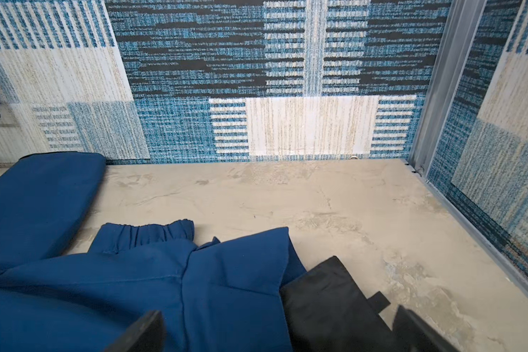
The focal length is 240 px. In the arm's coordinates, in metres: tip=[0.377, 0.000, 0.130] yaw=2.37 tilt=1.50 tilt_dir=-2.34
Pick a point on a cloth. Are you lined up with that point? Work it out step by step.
Cloth: at (18, 223)
Going straight down, the gripper lands: below the picture
Gap right in the picture ≈ -0.331 m
Gap up in the picture ≈ 0.190 m
Picture right, in the arm's axes = (cos(yaw), sin(yaw)) = (cos(2.37), sin(2.37)) = (-0.717, 0.697)
Picture up, in the arm's axes = (-sin(yaw), cos(yaw)) = (-0.697, -0.717)
Move = gap right × picture right + gap up × picture up = -0.331 × (-0.717, 0.697) + 0.190 × (-0.697, -0.717) = (0.105, -0.367) m
New position = tip + move = (0.377, 0.000) + (0.105, -0.367) = (0.482, -0.367) m
Length of the move = √(0.105² + (-0.367)²) = 0.382 m
Lined up (within 0.02 m)? 0.382 ≥ 0.02, so no
